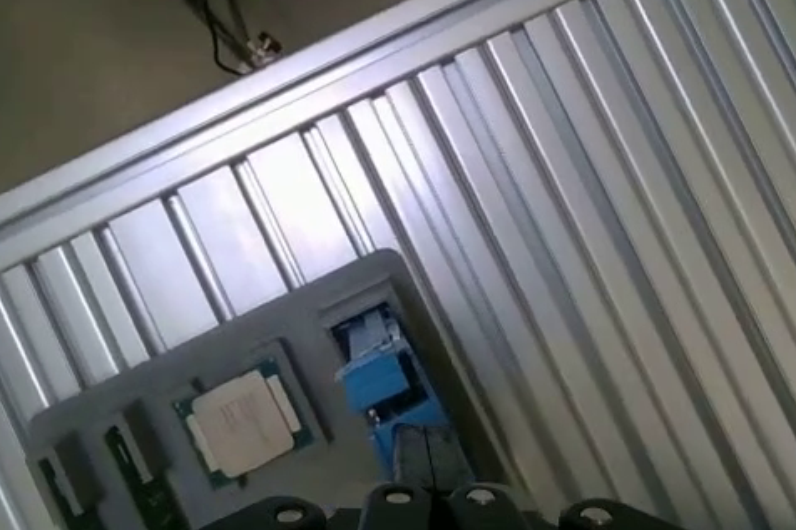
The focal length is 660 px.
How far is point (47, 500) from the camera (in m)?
0.301
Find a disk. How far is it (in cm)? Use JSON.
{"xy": [377, 375], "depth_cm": 17.4}
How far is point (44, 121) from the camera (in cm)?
118.7
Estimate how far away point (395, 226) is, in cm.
33.6
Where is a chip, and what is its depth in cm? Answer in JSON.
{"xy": [239, 425], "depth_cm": 30.9}
